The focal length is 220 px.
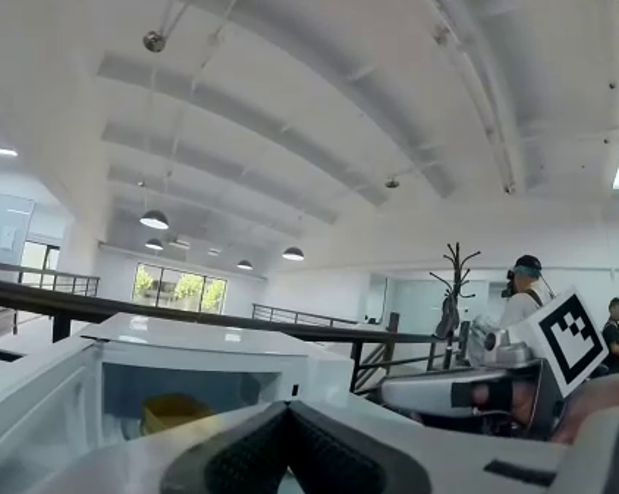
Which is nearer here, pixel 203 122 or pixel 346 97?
pixel 346 97

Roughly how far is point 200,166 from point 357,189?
9.996 feet

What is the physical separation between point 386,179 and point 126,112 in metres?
4.583

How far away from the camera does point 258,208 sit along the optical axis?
17.586ft

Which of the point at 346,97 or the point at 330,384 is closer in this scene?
the point at 330,384

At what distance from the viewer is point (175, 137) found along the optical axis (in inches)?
130.57

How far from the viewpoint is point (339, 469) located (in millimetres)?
52

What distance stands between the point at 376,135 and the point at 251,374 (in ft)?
11.924

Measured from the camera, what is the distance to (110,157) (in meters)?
3.387

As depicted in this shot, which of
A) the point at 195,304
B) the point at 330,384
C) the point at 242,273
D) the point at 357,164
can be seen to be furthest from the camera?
the point at 242,273

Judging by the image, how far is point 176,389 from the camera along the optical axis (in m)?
0.415

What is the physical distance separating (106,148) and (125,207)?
6.184 feet

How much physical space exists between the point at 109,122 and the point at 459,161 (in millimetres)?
5805

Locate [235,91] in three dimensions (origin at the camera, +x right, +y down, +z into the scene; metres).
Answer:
(-0.947, -2.197, 2.768)

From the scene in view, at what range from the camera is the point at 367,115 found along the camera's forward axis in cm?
270.2

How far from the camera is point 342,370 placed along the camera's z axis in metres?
0.372

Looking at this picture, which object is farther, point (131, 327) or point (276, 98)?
point (276, 98)

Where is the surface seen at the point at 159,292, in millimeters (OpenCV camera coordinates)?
(-3671, 997, 4615)

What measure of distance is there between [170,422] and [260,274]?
18.426ft

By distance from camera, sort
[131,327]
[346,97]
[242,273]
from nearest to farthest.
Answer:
[131,327] < [346,97] < [242,273]

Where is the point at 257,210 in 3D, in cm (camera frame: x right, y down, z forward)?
(-126.6, -93.0, 544.6)

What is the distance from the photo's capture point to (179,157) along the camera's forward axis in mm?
3636

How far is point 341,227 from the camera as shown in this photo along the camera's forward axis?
5.698 meters
